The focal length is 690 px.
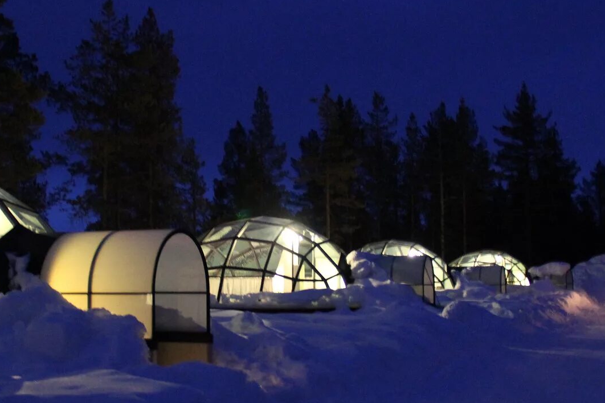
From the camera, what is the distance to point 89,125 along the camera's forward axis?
32789mm

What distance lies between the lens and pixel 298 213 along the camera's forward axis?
5748cm

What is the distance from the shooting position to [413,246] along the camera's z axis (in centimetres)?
4161

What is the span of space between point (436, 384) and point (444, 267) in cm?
2967

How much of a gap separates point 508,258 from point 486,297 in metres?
23.7

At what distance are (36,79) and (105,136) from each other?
200 inches

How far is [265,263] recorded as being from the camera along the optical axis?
2347 centimetres

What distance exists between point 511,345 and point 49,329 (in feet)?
40.3

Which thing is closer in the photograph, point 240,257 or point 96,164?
point 240,257

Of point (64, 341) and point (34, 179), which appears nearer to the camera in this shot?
point (64, 341)

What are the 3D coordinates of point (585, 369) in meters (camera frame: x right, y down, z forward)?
(4.99, 2.99, 12.39)

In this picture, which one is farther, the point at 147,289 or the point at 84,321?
the point at 147,289

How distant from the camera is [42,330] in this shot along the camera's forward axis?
8.03 meters

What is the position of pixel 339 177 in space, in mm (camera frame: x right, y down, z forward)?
(2465, -1557, 46710)

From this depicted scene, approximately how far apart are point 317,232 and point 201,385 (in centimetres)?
1905

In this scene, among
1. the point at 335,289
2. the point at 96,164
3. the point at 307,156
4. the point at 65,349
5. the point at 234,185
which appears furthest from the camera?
the point at 234,185

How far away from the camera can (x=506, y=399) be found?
30.7 ft

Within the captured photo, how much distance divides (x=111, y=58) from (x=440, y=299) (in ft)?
62.1

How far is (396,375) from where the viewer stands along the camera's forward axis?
11070 mm

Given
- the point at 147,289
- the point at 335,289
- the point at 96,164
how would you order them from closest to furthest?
the point at 147,289 < the point at 335,289 < the point at 96,164

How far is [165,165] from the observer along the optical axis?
36.1 m

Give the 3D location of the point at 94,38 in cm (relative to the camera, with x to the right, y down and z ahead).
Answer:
(-991, -771, 3270)

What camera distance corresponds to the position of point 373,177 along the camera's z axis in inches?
2682
